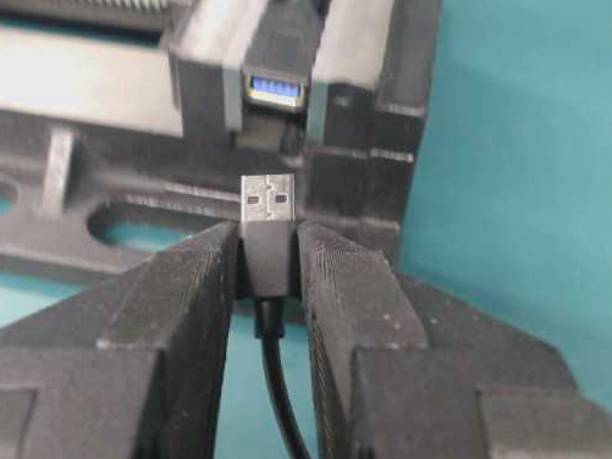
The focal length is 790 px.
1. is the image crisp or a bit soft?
It's a bit soft, with fine detail slightly blurred.
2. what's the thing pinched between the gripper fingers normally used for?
It plugs into a USB port to carry data or power between devices.
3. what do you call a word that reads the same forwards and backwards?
It's called a palindrome, like "level".
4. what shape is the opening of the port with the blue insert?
Rectangular
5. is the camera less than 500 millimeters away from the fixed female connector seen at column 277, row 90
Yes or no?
Yes
